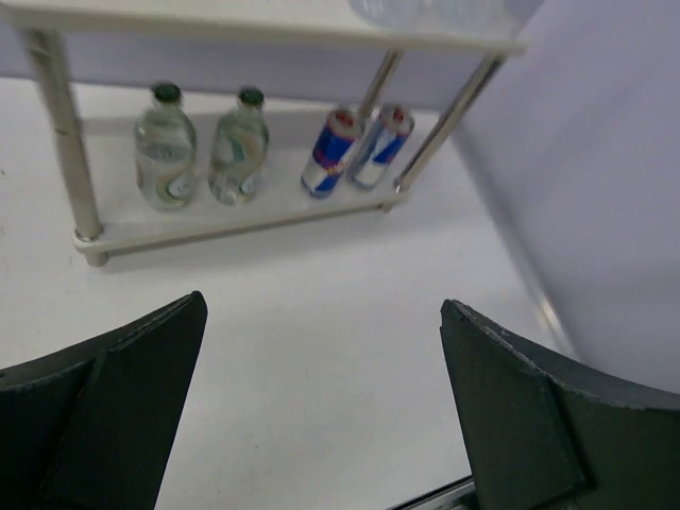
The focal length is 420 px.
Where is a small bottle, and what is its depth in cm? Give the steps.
Location: (241, 133)
Edges: (214, 141), (266, 150)
Apparent span = √((266 − 214)² + (150 − 141)²) = 53 px
Physical span ≈ 6.1 cm
Distance = focal length × physical span / apparent span = 420 × 6.1 / 53 = 48.3 cm
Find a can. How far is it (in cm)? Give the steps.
Location: (336, 146)
Edges: (315, 146), (349, 161)
Apparent span = √((349 − 315)² + (161 − 146)²) = 37 px
Physical span ≈ 4.9 cm
Distance = focal length × physical span / apparent span = 420 × 4.9 / 37 = 55.6 cm
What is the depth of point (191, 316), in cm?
13.7
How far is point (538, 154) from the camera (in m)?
0.831
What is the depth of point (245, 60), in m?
0.704
